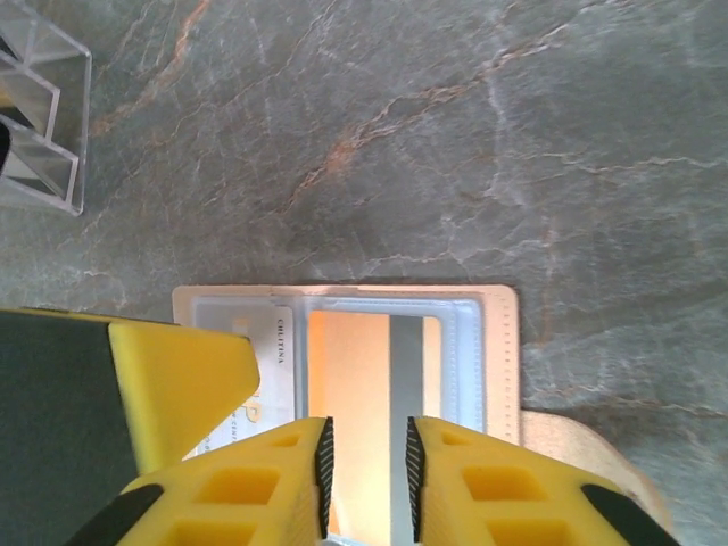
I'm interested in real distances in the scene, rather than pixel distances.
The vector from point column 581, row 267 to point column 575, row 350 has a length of 1.0 in.
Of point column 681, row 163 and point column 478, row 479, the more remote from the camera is point column 681, row 163.
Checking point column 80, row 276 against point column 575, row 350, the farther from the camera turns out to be point column 80, row 276.
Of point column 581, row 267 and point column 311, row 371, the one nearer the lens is point column 581, row 267.
